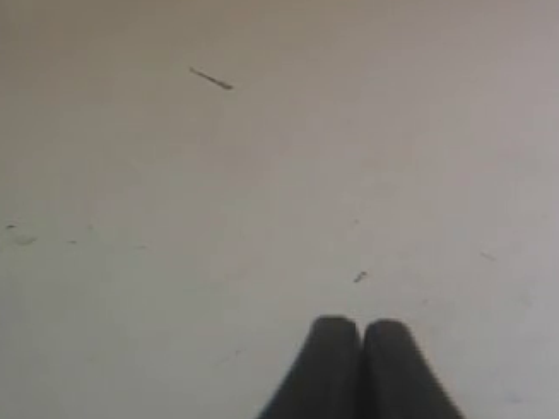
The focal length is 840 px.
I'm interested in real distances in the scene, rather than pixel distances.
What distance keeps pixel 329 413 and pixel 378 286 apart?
0.794 feet

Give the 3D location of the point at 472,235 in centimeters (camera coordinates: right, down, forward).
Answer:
(8.0, 1.1, 34.6)

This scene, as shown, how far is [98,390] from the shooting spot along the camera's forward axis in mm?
307

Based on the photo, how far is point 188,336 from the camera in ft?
1.05

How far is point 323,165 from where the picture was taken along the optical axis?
1.289ft

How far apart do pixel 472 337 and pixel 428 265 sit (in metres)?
0.04

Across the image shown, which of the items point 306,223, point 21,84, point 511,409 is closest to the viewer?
point 511,409

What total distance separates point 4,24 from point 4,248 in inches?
8.32

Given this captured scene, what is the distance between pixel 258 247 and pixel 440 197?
83 millimetres

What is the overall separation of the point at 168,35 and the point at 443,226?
231mm

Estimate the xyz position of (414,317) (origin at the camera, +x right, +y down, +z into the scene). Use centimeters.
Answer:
(5.1, 4.0, 31.6)

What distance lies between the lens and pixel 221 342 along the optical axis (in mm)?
317

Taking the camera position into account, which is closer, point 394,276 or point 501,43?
point 394,276

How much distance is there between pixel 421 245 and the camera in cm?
34.5

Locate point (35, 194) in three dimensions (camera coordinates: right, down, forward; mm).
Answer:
(-110, -8, 396)

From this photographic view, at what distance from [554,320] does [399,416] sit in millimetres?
236

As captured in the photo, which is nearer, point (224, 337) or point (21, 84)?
point (224, 337)

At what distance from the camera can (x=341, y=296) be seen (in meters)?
0.33

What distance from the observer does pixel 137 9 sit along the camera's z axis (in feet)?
1.75

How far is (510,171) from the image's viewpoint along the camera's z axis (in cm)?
37.5

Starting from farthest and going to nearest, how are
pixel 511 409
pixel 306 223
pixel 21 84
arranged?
1. pixel 21 84
2. pixel 306 223
3. pixel 511 409

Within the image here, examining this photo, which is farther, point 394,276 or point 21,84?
point 21,84

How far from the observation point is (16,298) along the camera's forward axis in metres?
0.35
